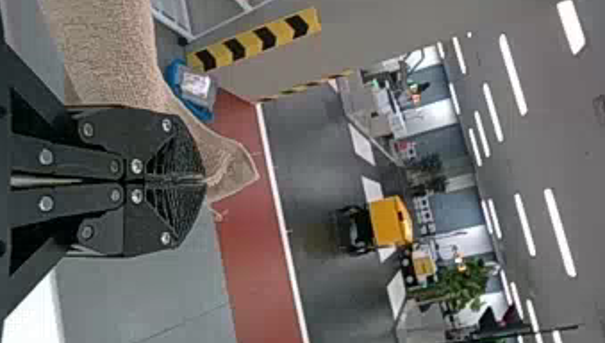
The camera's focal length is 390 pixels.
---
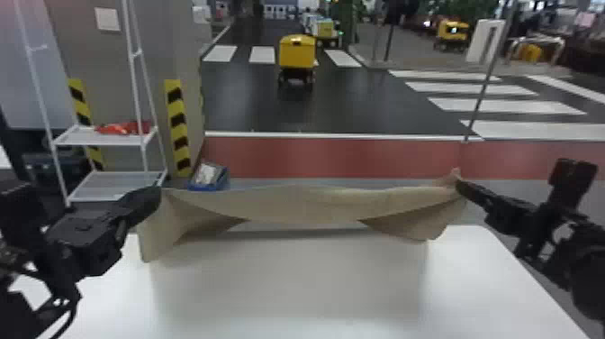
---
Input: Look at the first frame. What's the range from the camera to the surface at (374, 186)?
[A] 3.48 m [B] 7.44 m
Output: B
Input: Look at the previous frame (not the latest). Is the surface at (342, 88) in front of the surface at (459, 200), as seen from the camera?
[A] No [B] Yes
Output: B
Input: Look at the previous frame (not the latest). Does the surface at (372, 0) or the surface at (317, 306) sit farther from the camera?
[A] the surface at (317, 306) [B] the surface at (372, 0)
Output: A
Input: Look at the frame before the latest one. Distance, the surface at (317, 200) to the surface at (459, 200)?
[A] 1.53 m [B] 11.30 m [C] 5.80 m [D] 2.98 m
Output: B
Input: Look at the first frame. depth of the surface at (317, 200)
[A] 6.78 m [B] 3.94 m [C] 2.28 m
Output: B
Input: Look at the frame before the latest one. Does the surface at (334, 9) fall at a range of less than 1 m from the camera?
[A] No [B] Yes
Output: A
